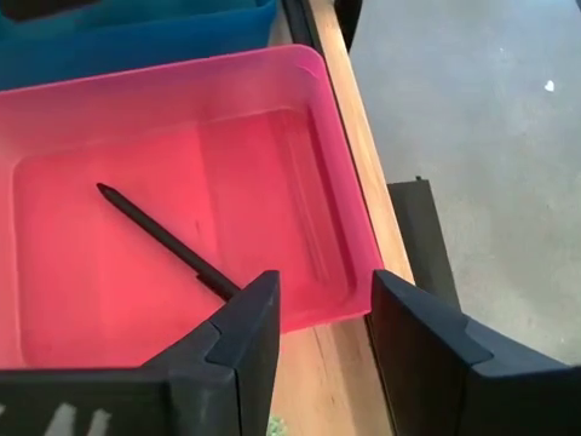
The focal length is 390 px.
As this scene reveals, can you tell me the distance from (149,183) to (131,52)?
102mm

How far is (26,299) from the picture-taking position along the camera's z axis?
28.5cm

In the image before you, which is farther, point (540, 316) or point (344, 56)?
point (540, 316)

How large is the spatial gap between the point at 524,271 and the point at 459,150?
0.44m

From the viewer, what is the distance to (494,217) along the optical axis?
124.2 cm

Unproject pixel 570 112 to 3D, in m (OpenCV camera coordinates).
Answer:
(0.988, -0.373, 1.357)

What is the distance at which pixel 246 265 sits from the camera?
298mm

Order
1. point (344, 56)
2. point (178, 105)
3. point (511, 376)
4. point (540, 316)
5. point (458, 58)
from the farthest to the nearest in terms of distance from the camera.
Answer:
point (458, 58) → point (540, 316) → point (344, 56) → point (178, 105) → point (511, 376)

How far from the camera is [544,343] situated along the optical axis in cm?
113.4

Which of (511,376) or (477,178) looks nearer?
(511,376)

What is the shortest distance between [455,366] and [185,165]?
0.29 metres

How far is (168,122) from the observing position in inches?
12.68

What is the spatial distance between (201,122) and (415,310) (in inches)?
11.30

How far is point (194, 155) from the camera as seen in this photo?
0.32 meters

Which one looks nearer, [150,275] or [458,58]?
[150,275]

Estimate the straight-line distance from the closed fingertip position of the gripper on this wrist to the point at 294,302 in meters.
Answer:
0.19

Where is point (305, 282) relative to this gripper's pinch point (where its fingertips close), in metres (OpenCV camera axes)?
(0.000, 0.030, 0.186)

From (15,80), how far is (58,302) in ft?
0.59

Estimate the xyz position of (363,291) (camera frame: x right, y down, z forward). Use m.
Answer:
(0.051, 0.051, 0.270)

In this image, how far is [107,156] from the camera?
0.32 metres

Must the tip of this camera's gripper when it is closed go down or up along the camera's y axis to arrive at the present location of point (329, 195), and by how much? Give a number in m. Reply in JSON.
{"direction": "up", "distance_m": 0.036}

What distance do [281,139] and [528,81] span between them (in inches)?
56.42

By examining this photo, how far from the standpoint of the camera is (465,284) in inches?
46.39

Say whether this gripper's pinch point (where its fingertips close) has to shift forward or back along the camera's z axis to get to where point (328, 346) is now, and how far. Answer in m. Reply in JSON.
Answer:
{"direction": "forward", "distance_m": 0.176}

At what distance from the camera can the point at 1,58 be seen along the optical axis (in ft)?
0.94

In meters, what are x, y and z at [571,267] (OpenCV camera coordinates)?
(0.876, 0.153, 1.199)

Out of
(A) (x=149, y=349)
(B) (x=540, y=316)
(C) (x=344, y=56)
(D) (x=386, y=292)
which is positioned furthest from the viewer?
(B) (x=540, y=316)
